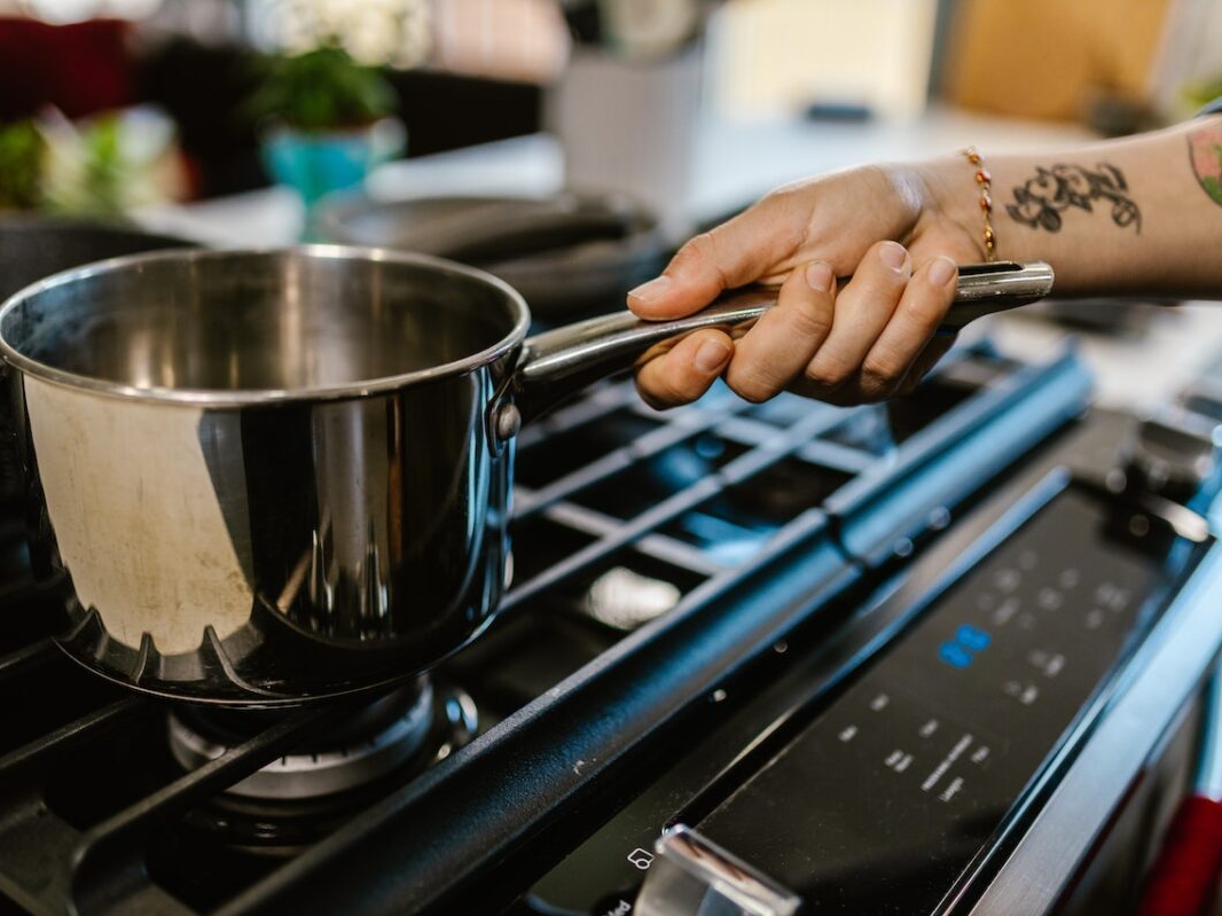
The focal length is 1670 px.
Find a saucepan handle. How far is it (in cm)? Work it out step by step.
Position in the image: (736, 315)
Endpoints: (514, 373), (1050, 274)
Apparent size = sqrt((1050 - 514)^2 + (373 - 274)^2) = 545 px
Actual size ≈ 18.4 cm
Depth = focal length * actual size / apparent size = 1670 * 18.4 / 545 = 56.4 cm
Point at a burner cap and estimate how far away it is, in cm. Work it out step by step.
Position in the image: (323, 761)
Endpoints: (175, 758), (428, 734)
Apparent size = sqrt((428 - 175)^2 + (758 - 734)^2) = 254 px
Actual size ≈ 8.9 cm
Depth = focal length * actual size / apparent size = 1670 * 8.9 / 254 = 58.5 cm
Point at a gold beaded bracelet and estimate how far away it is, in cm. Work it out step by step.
Position in the image: (984, 200)
Endpoints: (974, 148), (994, 261)
Apparent size = sqrt((994 - 974)^2 + (261 - 148)^2) = 115 px
Actual size ≈ 4.7 cm
Depth = focal length * actual size / apparent size = 1670 * 4.7 / 115 = 68.3 cm
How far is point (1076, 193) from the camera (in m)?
0.674
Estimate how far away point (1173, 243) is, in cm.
67.1
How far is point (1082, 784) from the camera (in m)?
0.588
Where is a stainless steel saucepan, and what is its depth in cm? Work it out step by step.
Position in the image: (296, 453)
Endpoints: (40, 510), (1047, 288)
Apparent size = sqrt((1047 - 40)^2 + (510 - 288)^2) = 1031 px
Actual size ≈ 32.6 cm
Depth = focal length * actual size / apparent size = 1670 * 32.6 / 1031 = 52.8 cm
